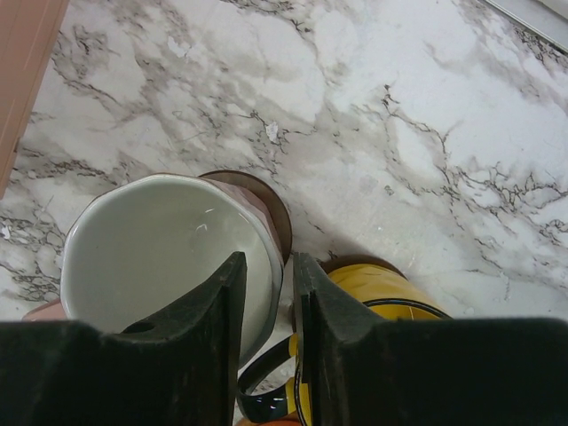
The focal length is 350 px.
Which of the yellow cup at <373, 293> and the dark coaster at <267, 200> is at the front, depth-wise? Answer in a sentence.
For the yellow cup at <373, 293> versus the dark coaster at <267, 200>, closer to the camera is the yellow cup.
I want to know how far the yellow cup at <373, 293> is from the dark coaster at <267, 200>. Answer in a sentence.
As the crow flies, the yellow cup at <373, 293> to the dark coaster at <267, 200> is 10.4 cm.
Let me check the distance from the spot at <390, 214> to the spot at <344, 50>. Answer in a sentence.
Between the spot at <390, 214> and the spot at <344, 50>, the distance is 11.6 cm.
